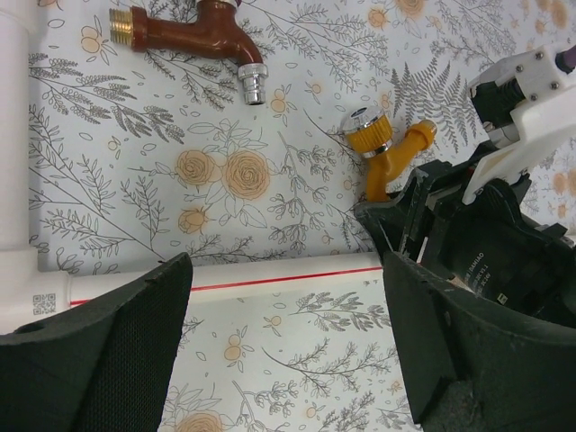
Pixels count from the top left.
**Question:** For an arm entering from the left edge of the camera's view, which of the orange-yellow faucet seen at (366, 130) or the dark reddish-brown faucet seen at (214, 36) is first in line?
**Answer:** the dark reddish-brown faucet

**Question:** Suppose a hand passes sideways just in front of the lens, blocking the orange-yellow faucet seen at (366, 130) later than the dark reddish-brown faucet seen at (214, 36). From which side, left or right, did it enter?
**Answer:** left

